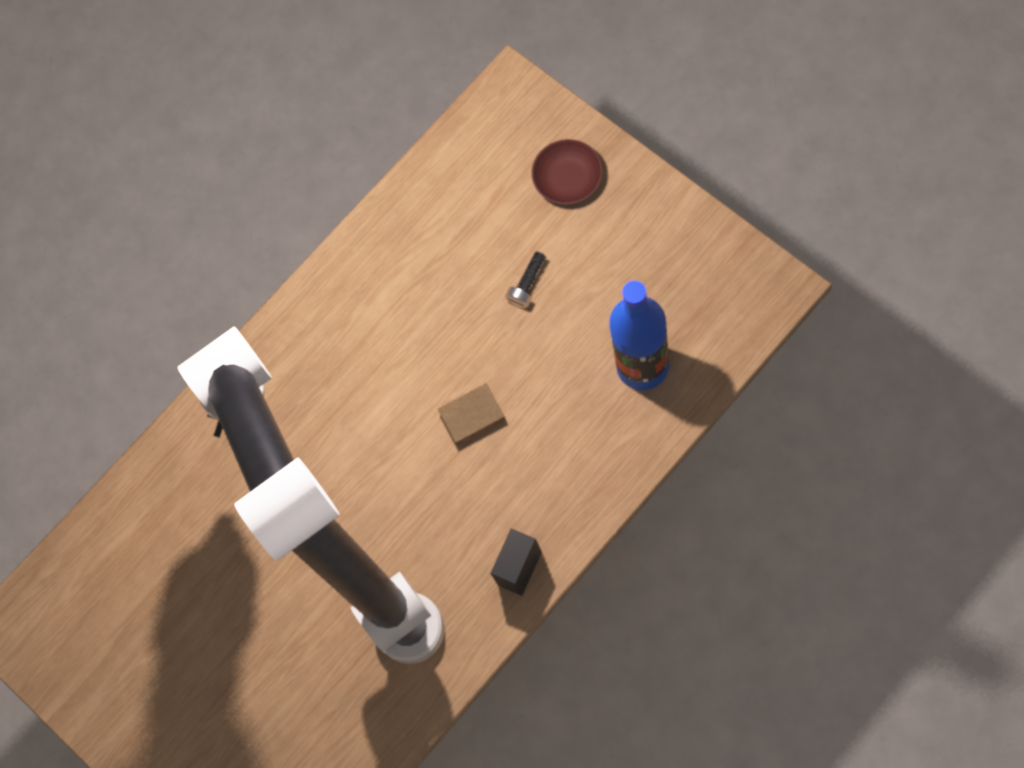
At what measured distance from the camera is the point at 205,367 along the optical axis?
1.829m

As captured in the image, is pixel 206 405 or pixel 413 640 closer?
pixel 206 405

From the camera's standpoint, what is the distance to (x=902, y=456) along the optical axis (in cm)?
308.9

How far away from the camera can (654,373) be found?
7.481ft

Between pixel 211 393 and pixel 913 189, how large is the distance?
1872 millimetres

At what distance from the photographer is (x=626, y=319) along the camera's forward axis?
213.0cm

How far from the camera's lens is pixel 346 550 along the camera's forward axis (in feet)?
5.864

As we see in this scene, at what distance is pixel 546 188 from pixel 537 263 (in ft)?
0.422

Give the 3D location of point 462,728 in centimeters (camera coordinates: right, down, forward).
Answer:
(-9.2, 64.0, 302.8)

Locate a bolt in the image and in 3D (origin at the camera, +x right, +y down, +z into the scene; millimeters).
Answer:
[526,282], at (21, -148, 2381)

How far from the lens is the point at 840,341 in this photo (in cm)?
317.1

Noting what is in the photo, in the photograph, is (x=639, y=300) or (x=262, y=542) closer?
(x=262, y=542)

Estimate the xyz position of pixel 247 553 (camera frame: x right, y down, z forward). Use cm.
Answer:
(-37.9, 24.3, 233.4)

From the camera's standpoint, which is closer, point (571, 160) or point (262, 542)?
point (262, 542)

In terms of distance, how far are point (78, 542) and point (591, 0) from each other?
1.707 metres

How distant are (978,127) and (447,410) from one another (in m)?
1.495

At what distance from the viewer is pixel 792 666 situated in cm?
299.5

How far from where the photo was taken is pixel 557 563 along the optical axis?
227.9 centimetres
